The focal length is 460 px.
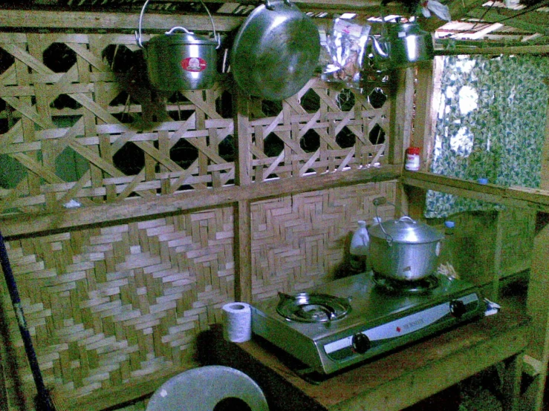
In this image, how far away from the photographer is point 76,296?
2332mm

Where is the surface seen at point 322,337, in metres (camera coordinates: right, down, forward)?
(0.21, 0.58, 2.01)

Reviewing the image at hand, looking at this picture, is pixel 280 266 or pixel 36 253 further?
pixel 280 266

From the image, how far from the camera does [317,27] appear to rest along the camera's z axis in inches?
95.0

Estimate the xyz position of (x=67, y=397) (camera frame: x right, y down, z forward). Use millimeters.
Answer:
(-1063, 988, 2371)

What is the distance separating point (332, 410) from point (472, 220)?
106 inches

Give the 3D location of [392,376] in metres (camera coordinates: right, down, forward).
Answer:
(0.53, 0.77, 2.07)

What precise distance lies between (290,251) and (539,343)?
5.19 ft

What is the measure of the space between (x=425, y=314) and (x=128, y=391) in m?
1.64

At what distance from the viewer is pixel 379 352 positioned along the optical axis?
2.18 m

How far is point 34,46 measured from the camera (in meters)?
2.03

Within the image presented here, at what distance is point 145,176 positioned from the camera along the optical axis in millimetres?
2420

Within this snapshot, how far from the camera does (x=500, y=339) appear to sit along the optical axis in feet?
7.98

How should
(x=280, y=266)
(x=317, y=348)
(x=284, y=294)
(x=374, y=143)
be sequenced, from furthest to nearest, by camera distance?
1. (x=374, y=143)
2. (x=280, y=266)
3. (x=284, y=294)
4. (x=317, y=348)

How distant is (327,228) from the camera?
10.1 feet

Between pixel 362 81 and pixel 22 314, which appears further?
pixel 362 81

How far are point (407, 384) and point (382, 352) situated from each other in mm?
174

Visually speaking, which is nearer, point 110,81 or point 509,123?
point 110,81

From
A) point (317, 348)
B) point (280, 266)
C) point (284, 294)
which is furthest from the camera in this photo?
point (280, 266)

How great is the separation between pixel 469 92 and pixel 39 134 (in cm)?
288

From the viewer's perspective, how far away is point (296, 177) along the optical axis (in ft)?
9.36

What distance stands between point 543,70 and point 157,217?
348 centimetres

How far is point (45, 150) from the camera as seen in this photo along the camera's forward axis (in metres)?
2.13
